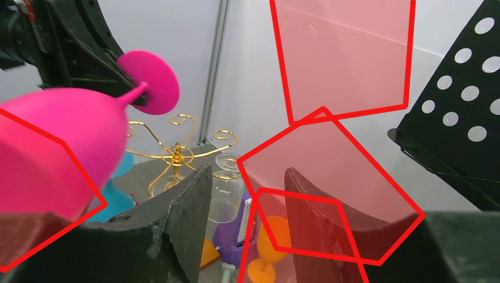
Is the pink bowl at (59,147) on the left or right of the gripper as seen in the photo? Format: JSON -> {"estimate": "left"}
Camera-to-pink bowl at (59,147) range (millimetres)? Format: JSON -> {"estimate_mm": 138}
